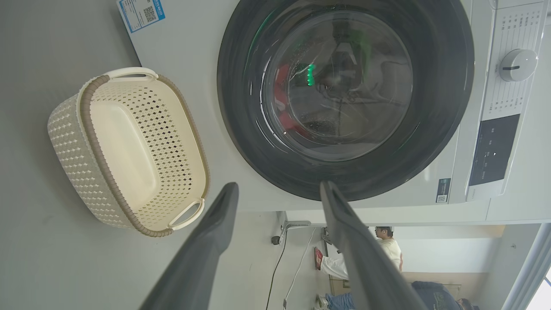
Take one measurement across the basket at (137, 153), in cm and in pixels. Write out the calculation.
Physical span ≈ 24.5 cm
Edge pixels: (72, 183), (194, 128)
Apparent span = √((194 - 72)² + (183 - 128)²) = 134 px
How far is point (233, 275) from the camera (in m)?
0.936
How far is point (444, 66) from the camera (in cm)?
35.5
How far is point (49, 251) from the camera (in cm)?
33.3
